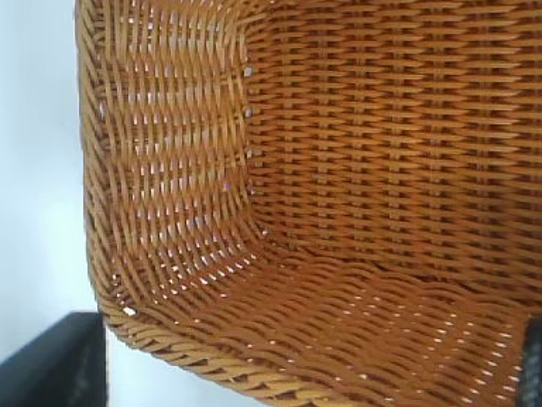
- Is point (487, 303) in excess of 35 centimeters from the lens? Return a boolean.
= false
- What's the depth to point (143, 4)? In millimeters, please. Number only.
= 306
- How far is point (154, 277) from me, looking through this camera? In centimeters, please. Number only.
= 32.2
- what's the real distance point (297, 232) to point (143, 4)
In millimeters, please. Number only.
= 121
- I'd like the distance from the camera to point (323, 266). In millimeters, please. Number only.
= 318
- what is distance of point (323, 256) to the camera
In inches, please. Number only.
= 12.9
